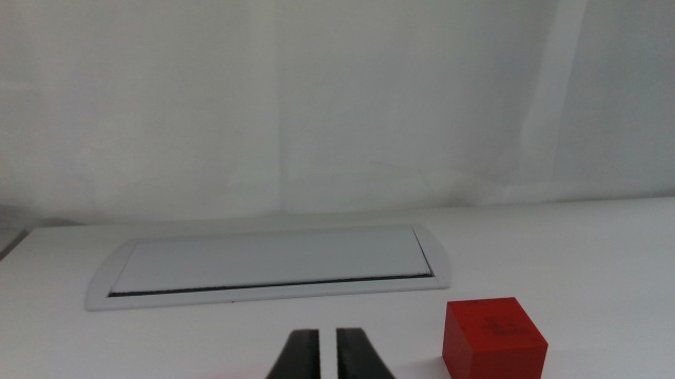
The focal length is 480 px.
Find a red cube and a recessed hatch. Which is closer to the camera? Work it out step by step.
Red cube: pixel (496, 345), depth ~ 28.7 cm
Recessed hatch: pixel (245, 266), depth ~ 46.7 cm
Compare the depths: 28.7 < 46.7
Closer to the camera: red cube
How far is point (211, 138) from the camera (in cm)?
51.6
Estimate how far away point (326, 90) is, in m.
0.50
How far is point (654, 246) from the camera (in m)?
0.49
